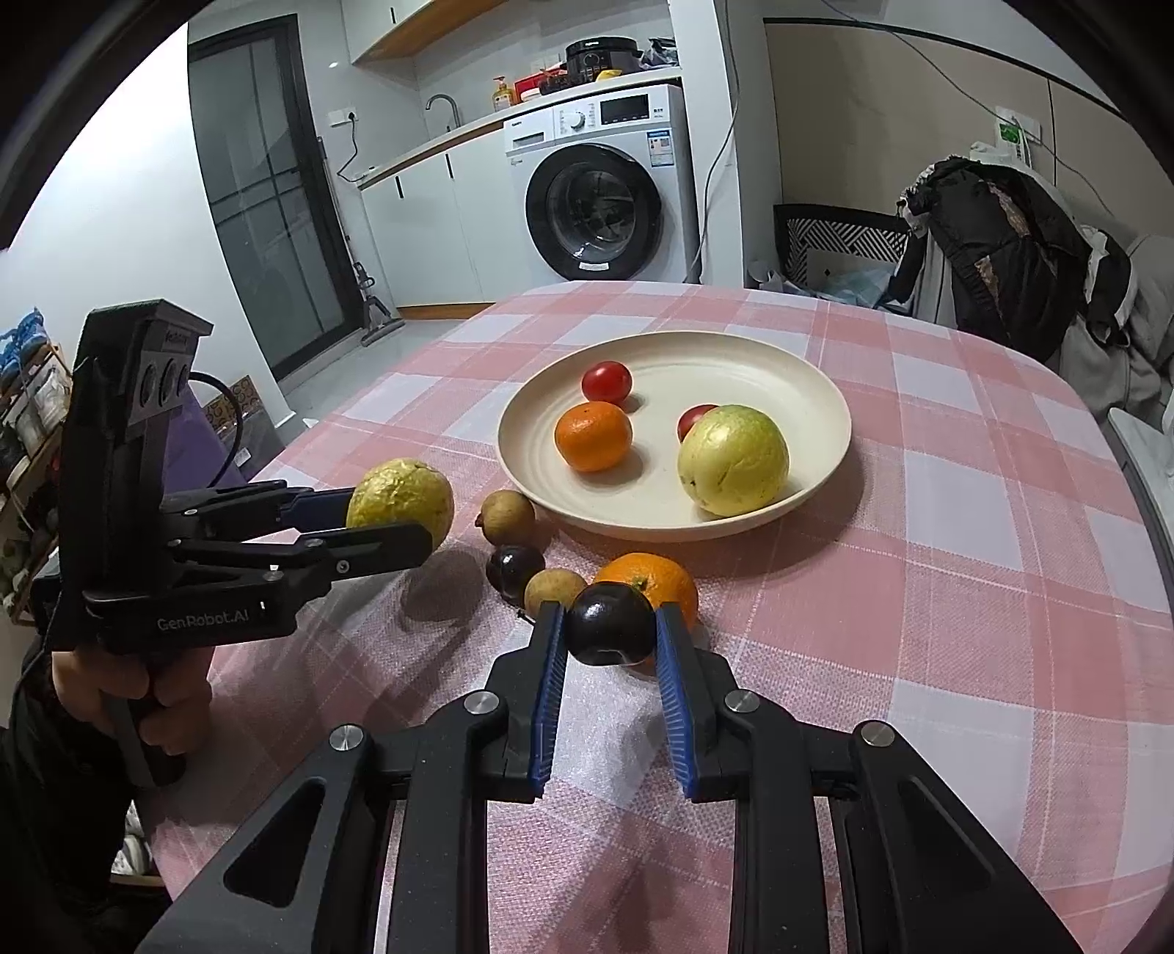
1. width check, the orange at pixel (x=593, y=435) vs 0.07 m: is it wider
no
2. Find the real distance, not the image one, between the cream plate at pixel (x=637, y=498) and the orange at pixel (x=593, y=435). Answer in metres.
approximately 0.038 m
3. camera to the orange at pixel (x=593, y=435) distance pls
Answer in metres.
approximately 0.219 m
